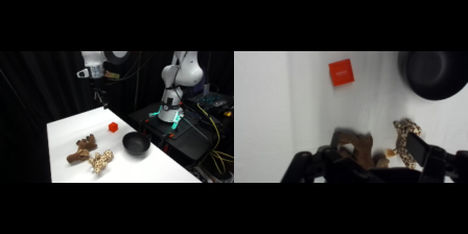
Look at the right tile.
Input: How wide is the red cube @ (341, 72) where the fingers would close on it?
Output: roughly 6 centimeters
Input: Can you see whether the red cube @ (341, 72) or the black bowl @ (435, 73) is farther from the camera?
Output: the black bowl
